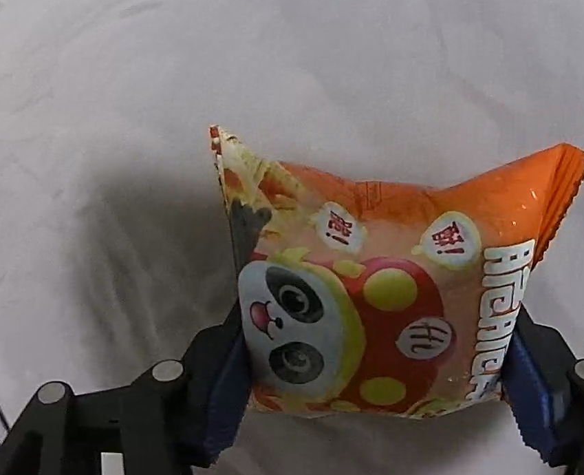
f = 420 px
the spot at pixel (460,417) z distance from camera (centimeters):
14.0
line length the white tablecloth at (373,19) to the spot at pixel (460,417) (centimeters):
14.5
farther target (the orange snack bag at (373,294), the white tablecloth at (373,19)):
white tablecloth
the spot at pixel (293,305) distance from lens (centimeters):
8.6
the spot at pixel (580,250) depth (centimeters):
12.6
